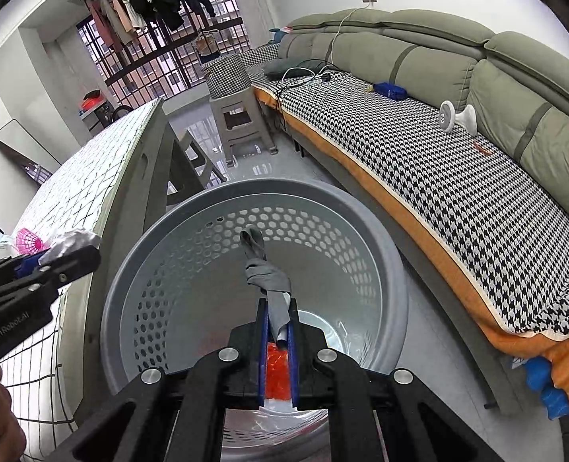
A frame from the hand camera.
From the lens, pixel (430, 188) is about 53.3 centimetres away.
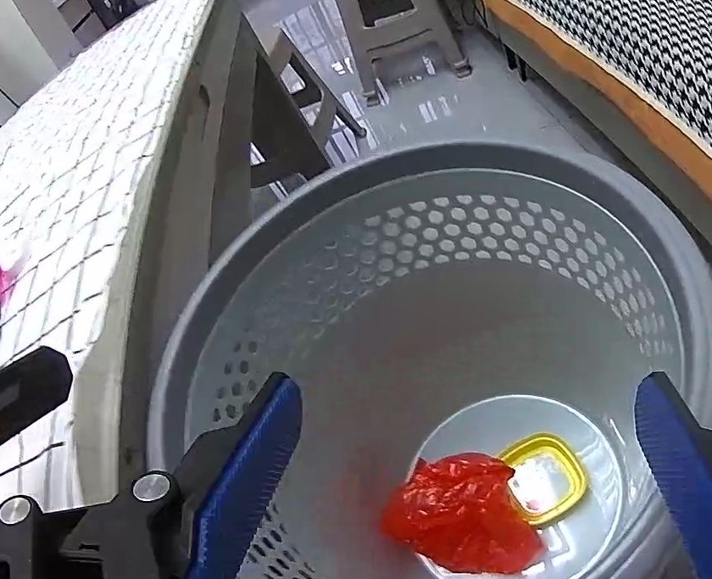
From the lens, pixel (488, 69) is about 155.7 centimetres away.
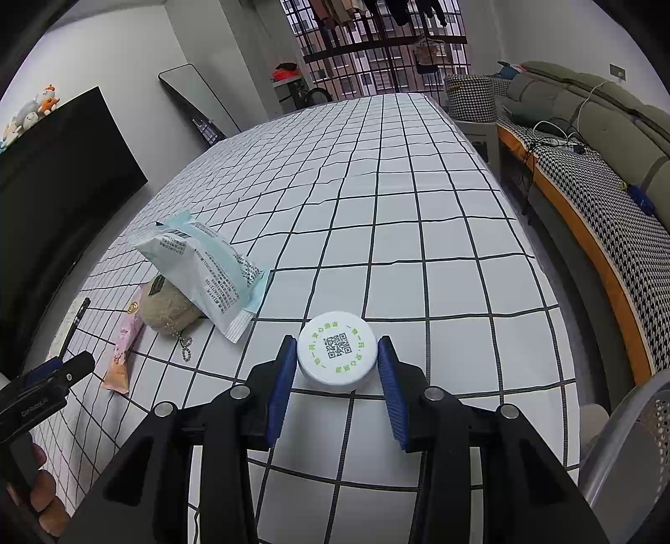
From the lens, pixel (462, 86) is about 87.3 centimetres away.
